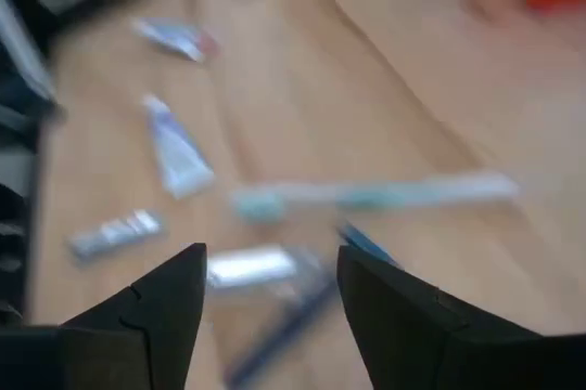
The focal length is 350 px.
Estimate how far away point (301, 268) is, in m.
0.21
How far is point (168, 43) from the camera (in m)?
0.38
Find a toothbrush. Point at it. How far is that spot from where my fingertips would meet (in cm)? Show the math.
Where the fingertips would meet: at (279, 256), depth ~ 10.9 cm
Toothbrush: at (264, 204), depth ~ 23.7 cm
Ahead = object depth - fingertip depth = 23.7 - 10.9 = 12.8 cm
Right of the fingertips ~ 0.2 cm
Down from the fingertips ~ -1.3 cm
Distance = sqrt(ahead**2 + right**2 + down**2) = sqrt(12.8**2 + 0.2**2 + (-1.3)**2) = 12.9 cm
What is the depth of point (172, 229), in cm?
26.3
